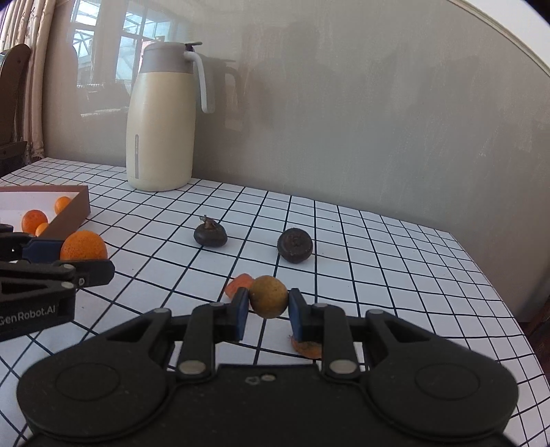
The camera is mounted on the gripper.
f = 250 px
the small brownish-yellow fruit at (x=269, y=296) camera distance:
13.7 cm
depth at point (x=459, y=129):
40.5 cm
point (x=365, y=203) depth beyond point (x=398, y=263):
17.5 cm
